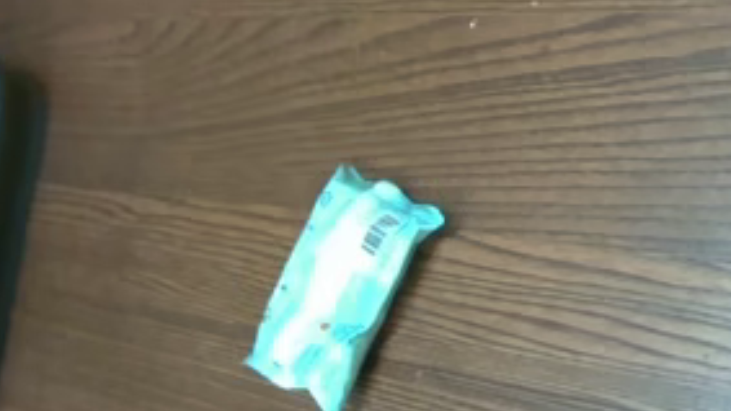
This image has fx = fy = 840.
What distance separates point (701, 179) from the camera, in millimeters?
It's roughly 375 millimeters from the lens.
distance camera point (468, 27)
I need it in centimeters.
The camera is 46.8 centimeters from point (468, 27).
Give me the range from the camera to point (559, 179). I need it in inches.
Depth: 16.5 inches.
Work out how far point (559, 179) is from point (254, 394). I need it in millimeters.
226 millimeters
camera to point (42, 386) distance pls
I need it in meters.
0.629 meters from the camera.
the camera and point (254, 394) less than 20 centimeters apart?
no
